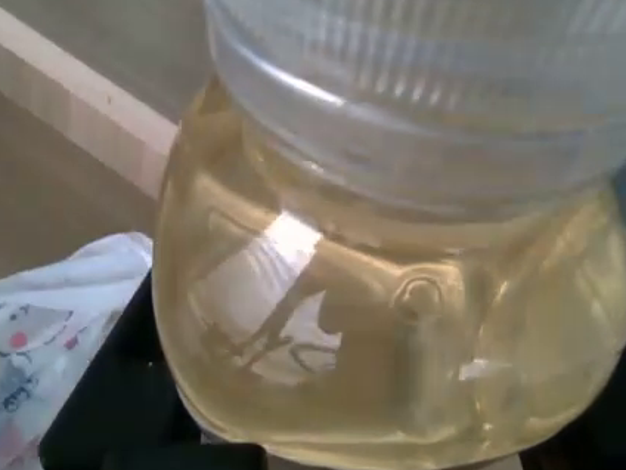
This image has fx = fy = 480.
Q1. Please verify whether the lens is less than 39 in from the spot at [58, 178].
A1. yes

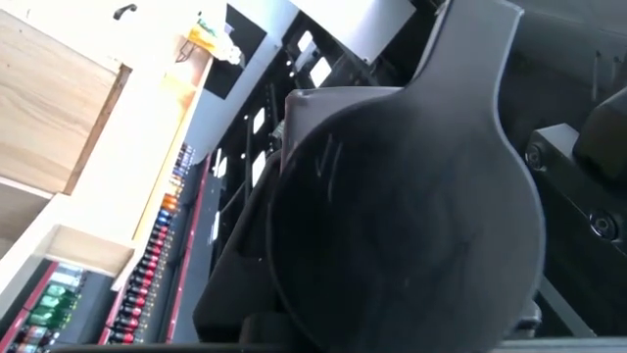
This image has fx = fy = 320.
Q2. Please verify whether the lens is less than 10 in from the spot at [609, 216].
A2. yes

